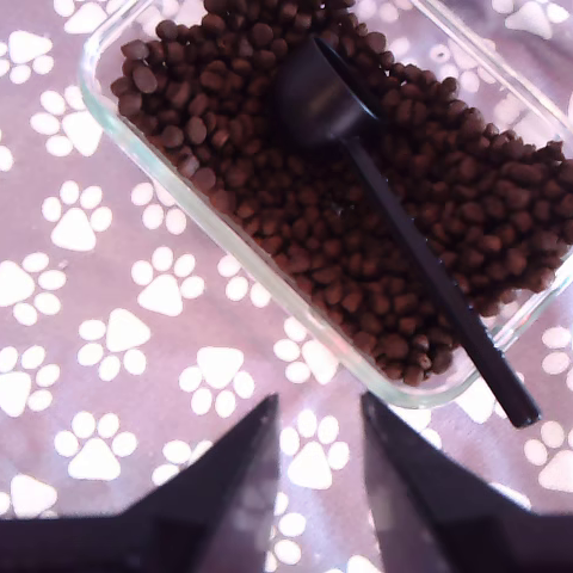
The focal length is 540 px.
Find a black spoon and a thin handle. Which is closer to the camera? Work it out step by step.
Black spoon: pixel (325, 106), depth ≈ 20.4 cm
Thin handle: pixel (513, 396), depth ≈ 17.0 cm
Compare the depths: 17.0 < 20.4
Answer: thin handle
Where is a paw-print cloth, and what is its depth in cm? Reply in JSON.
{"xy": [92, 340], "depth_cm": 24.6}
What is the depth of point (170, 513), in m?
0.08
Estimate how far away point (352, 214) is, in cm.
22.2
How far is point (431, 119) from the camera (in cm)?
21.6
